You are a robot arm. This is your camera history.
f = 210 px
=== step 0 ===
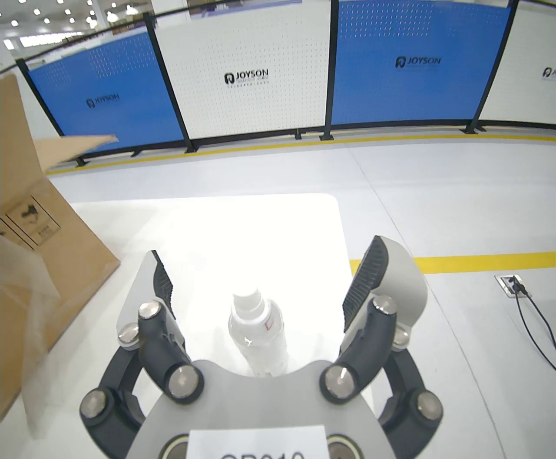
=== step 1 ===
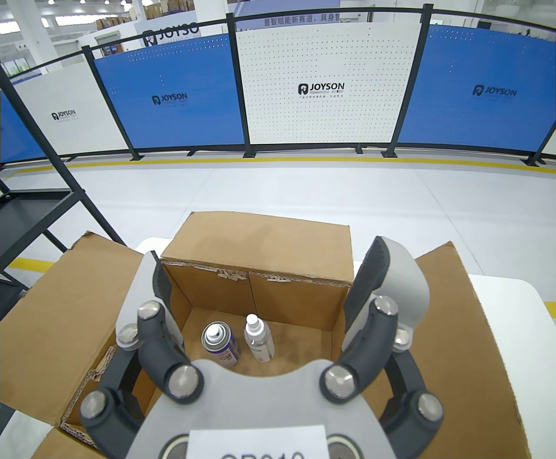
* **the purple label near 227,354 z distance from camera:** 32.1 cm
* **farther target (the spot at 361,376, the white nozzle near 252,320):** The white nozzle near 252,320
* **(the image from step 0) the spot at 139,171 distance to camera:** 204.8 cm
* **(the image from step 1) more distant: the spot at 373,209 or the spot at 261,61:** The spot at 261,61
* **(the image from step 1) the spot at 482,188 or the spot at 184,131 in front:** The spot at 482,188
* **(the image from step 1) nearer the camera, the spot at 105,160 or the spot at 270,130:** The spot at 270,130
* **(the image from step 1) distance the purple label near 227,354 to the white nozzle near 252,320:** 7.2 cm
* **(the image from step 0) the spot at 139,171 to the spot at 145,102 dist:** 70.4 cm
